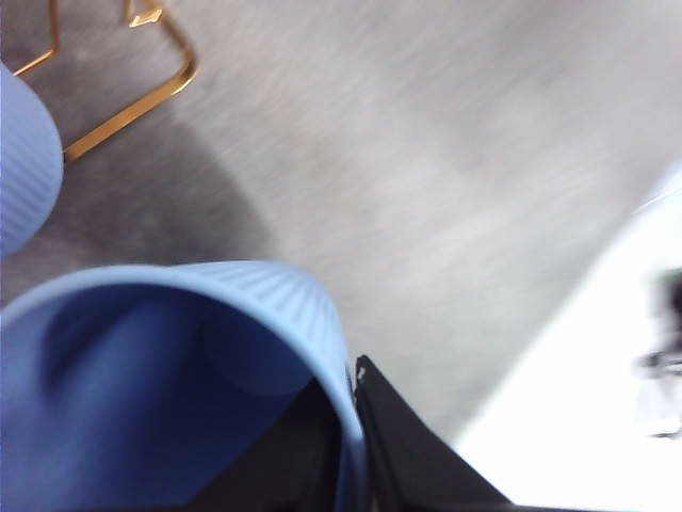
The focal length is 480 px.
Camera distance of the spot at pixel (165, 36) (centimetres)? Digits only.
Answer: 23.9
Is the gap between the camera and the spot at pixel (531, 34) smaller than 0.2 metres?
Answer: no
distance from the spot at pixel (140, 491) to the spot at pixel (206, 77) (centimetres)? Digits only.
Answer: 19.8
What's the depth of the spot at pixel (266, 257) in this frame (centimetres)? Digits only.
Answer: 25.8
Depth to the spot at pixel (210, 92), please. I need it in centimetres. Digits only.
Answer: 24.7
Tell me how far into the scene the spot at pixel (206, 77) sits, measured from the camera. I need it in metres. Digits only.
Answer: 0.246
